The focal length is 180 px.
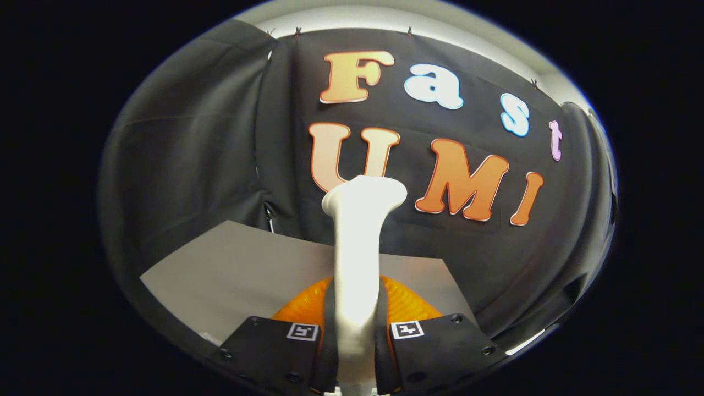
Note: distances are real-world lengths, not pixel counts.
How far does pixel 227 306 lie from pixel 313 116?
747 millimetres

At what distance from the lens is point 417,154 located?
610 millimetres

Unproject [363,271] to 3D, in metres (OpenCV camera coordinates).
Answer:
(0.005, 0.049, 0.109)

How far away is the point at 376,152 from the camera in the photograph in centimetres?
64.3

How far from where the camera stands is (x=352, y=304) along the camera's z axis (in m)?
0.090

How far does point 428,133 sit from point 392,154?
16.9cm

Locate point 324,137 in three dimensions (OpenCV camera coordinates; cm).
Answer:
(-12.5, -30.8, 66.0)

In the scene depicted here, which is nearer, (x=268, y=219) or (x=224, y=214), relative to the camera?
(x=224, y=214)

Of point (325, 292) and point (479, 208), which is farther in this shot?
point (479, 208)

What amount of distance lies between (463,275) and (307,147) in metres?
1.019

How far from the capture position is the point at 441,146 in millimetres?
567

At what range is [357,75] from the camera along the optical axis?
21.17 inches

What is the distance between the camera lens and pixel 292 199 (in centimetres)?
81.9

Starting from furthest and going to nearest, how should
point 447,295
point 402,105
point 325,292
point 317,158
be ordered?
1. point 317,158
2. point 402,105
3. point 447,295
4. point 325,292

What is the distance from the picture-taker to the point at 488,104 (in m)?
0.472

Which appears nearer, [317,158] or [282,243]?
[282,243]

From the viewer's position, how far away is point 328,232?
2.729ft

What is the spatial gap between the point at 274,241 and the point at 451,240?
2.258ft

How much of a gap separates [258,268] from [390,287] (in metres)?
0.251

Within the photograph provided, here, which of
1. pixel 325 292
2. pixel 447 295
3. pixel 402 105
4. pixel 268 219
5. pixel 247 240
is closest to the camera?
pixel 325 292

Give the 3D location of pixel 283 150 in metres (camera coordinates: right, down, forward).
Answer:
(-0.324, -0.279, 0.722)

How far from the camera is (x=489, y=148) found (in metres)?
0.533

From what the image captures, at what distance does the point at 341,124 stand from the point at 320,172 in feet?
0.801
